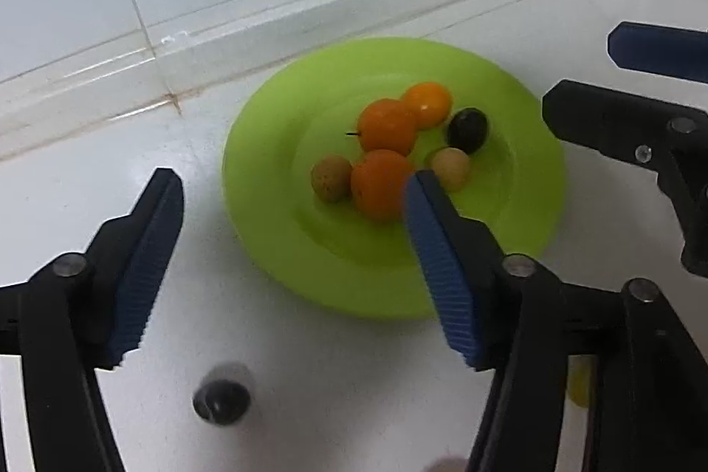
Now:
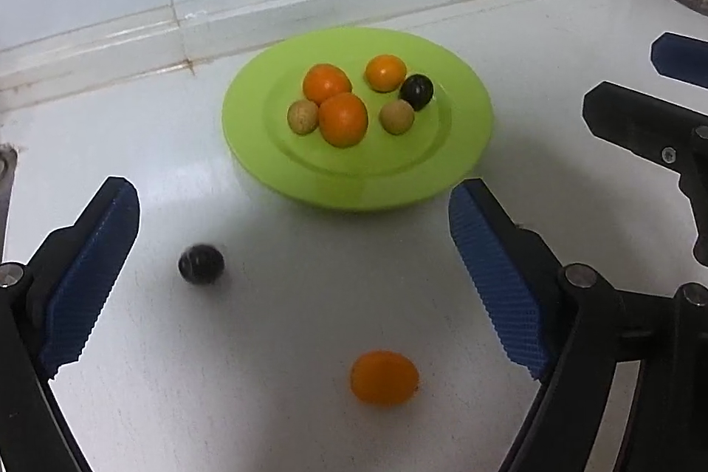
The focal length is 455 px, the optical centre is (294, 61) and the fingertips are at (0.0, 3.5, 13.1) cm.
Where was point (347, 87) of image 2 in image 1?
[383, 136]
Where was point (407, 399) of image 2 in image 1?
out of view
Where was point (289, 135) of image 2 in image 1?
[314, 208]
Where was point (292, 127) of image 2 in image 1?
[318, 196]
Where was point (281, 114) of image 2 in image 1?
[302, 178]
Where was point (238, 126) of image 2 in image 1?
[246, 195]
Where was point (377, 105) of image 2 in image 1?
[421, 152]
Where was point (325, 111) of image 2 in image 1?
[357, 172]
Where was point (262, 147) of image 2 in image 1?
[281, 228]
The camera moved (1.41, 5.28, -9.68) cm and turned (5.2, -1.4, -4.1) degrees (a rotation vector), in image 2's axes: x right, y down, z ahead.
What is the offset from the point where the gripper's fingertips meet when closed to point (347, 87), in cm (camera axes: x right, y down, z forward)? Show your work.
Same point in image 1: (383, 136)
Lens distortion: small
Corrected for the turn = (383, 136) rotated by (-5.2, 1.4, 4.1) degrees = (389, 186)
Disparity in y = 186 - 87 = 99 px
Pixels from centre = 186 - 61 = 125 px
Depth = (focal length * move down - pixels from centre * move ahead) / disparity = (455 * 5.28 - 125 * (-9.68)) / 99 = (2402.4 - (-1210)) / 99 = 3612.4 / 99 = 36.5 cm
Right of the camera = (x - centre x) * depth / focal length = (347 - 294) * 36.5 / 455 = 4.3 cm
Down from the camera = (y - centre y) * depth / focal length = (87 - 61) * 36.5 / 455 = 2.1 cm
Offset = (right, down, depth) - fingertips = (4.3, 2.1, 36.5) - (0.0, 3.5, 13.1) = (4.3, -1.4, 23.4) cm
Would the fingertips close on that exact spot? no
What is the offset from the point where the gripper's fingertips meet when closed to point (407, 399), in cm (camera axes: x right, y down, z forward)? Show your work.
Same point in image 1: out of view, so can't triangulate
Depth ~ 17.7 cm
Right of the camera ~ 5.7 cm
Down from the camera ~ 17.0 cm
Offset = (right, down, depth) - fingertips = (5.7, 17.0, 17.7) - (0.0, 3.5, 13.1) = (5.7, 13.5, 4.6) cm
Would the fingertips close on that exact spot? no
